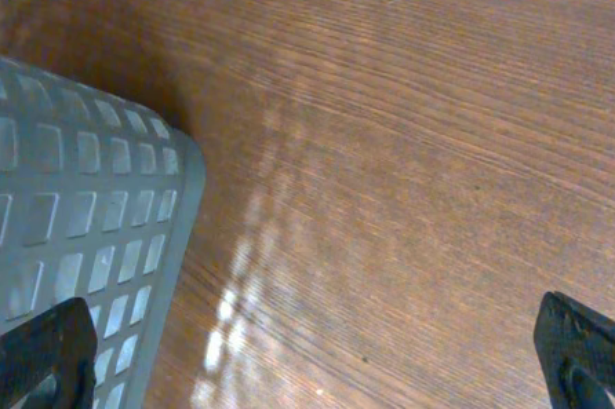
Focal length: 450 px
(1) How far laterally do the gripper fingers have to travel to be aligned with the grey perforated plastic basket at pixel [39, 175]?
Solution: 123 mm to the left.
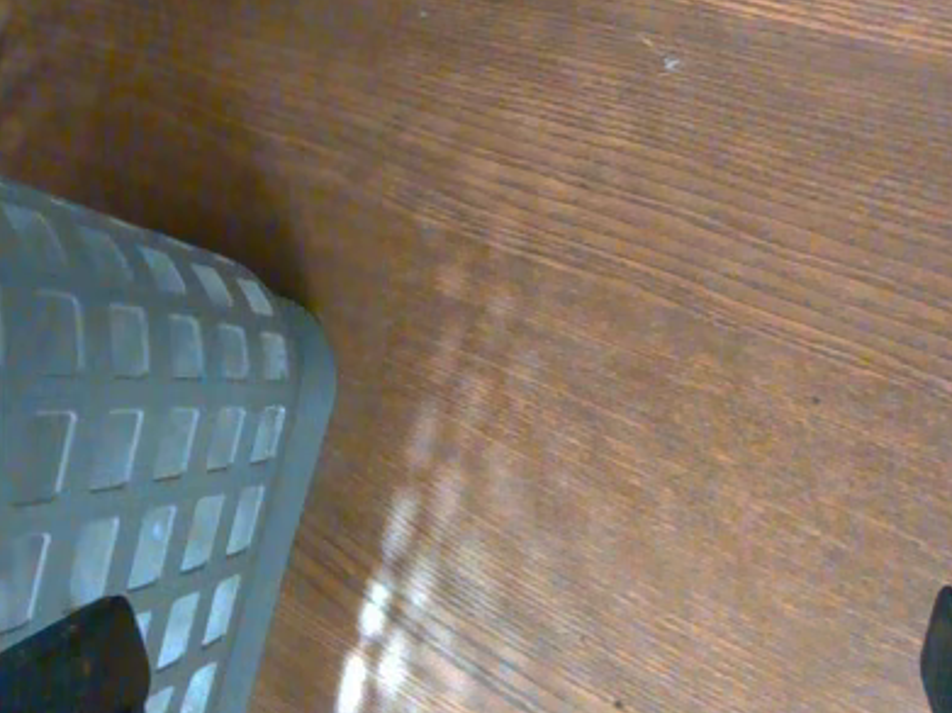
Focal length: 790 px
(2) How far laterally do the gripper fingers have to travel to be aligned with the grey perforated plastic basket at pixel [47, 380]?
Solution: 124 mm to the left.
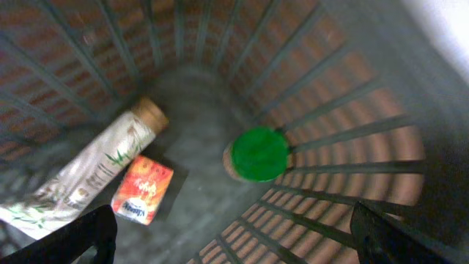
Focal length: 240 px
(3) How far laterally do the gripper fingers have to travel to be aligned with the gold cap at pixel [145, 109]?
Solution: 116 mm to the left.
